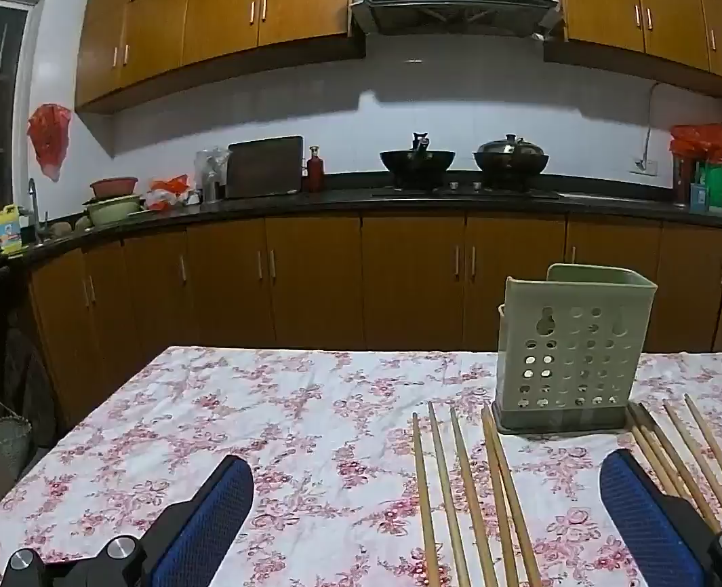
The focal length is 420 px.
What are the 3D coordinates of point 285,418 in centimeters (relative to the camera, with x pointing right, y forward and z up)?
(-7.8, 40.0, -12.2)

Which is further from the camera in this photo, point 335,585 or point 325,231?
point 325,231

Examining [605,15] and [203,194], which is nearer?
[605,15]

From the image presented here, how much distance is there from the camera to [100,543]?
0.744 feet

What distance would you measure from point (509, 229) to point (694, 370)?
3.588 ft

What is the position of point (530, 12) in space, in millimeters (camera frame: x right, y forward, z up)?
(661, 1406, 1246)

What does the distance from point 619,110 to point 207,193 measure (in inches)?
86.65

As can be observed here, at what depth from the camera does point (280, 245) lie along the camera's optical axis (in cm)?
162.2

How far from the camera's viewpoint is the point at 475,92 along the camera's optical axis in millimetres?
1856

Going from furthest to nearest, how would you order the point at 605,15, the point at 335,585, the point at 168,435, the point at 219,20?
the point at 219,20 → the point at 605,15 → the point at 168,435 → the point at 335,585

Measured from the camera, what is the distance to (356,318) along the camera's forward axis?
1.653m

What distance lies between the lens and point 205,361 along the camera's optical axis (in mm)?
541

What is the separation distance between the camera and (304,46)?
1.681 meters

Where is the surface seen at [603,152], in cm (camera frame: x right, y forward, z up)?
(120.2, 179.8, 76.1)

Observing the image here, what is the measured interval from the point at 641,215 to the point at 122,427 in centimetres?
170.1

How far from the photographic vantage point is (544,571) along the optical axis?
0.198m

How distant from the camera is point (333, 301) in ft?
5.408

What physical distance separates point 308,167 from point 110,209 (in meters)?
1.141

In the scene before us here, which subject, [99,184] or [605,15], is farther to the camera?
[99,184]

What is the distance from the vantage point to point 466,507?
265 mm

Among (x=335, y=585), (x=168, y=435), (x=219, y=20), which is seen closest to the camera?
(x=335, y=585)

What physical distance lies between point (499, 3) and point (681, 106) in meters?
1.207

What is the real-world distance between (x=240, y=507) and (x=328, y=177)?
209.3 cm
